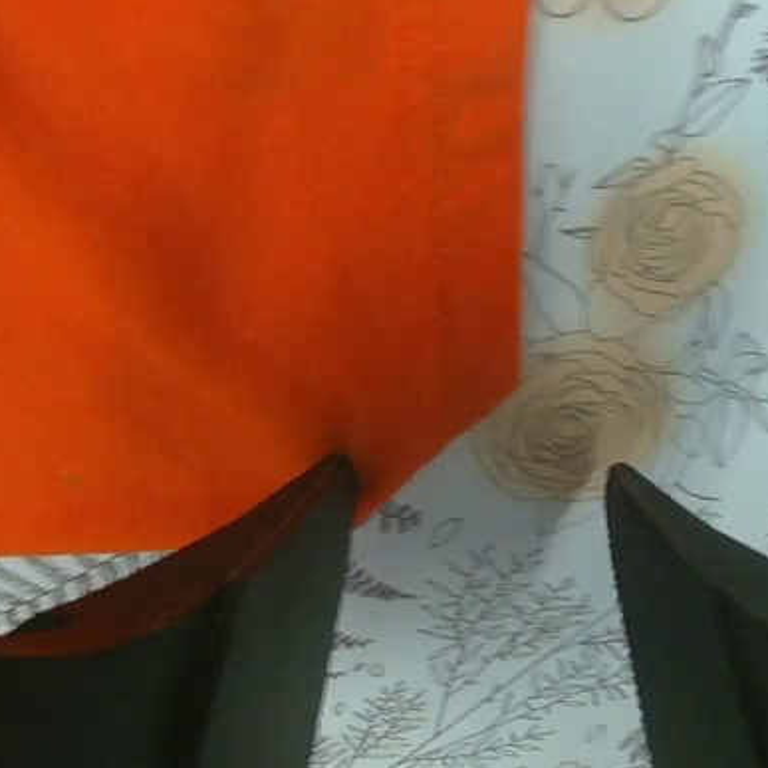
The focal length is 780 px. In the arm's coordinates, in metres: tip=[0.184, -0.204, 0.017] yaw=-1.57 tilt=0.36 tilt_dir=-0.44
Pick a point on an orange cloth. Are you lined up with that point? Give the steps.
Orange cloth: at (193, 145)
Going straight down, the gripper lands at: (469, 458)
Offset right in the picture ≈ -0.040 m
Offset up in the picture ≈ 0.064 m
Picture right, in the arm's axes = (cos(yaw), sin(yaw)) = (cos(-1.57), sin(-1.57)) = (0.001, -1.000)
Picture up, in the arm's axes = (-sin(yaw), cos(yaw)) = (1.000, 0.001)
Move = offset right × picture right + offset up × picture up = -0.040 × (0.001, -1.000) + 0.064 × (1.000, 0.001) = (0.064, 0.040) m
Goal = tip + move = (0.184, -0.204) + (0.064, 0.040) = (0.248, -0.164) m
Distance to move = √(0.064² + 0.040²) = 0.075 m
Lined up (within 0.02 m)? 0.075 ≥ 0.02, so no
